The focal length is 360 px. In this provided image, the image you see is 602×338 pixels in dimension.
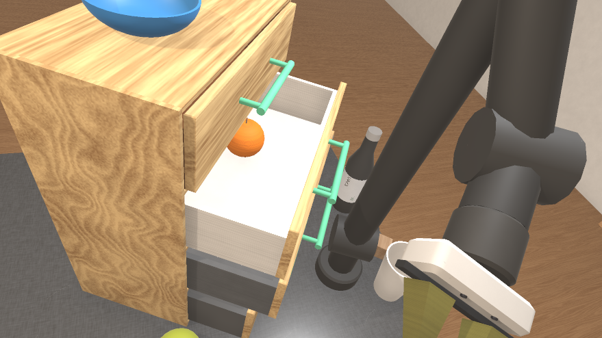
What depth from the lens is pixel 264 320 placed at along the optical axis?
63.4cm

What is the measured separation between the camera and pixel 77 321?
57.2cm

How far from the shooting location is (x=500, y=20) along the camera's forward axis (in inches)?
11.35

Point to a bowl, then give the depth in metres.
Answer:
(144,8), 0.425 metres

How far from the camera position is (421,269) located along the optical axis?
25.7cm

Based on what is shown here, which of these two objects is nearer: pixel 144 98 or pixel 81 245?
pixel 144 98

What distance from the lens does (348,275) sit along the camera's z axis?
696mm

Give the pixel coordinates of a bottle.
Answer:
(357, 171)

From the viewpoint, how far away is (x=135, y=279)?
1.748ft

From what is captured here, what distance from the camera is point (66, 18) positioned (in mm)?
383

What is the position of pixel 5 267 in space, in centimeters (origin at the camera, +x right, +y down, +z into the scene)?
(-50.6, 16.8, 61.1)

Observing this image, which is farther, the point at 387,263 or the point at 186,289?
the point at 387,263

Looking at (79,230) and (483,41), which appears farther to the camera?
(79,230)

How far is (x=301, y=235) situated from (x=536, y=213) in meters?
2.36

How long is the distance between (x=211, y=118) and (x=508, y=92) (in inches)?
10.52

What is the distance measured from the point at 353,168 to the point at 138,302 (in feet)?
1.56

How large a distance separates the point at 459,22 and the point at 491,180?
0.492ft

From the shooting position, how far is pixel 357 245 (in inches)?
24.64

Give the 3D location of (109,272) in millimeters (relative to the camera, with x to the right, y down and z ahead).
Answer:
(-290, 157, 539)
